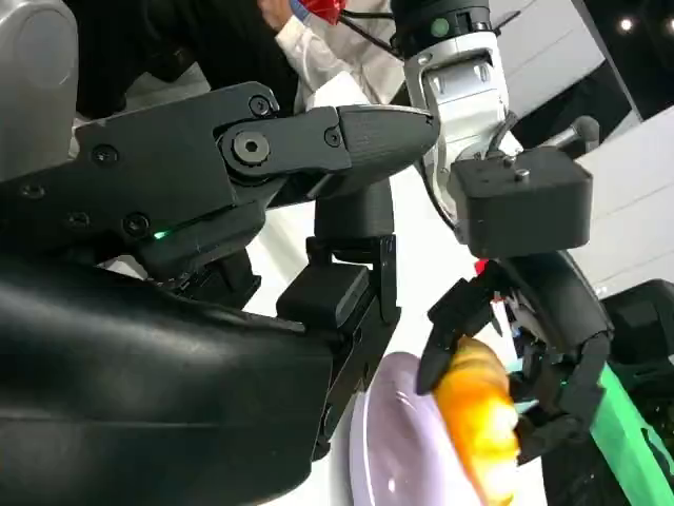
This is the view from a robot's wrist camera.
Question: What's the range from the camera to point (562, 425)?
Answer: about 23.4 centimeters

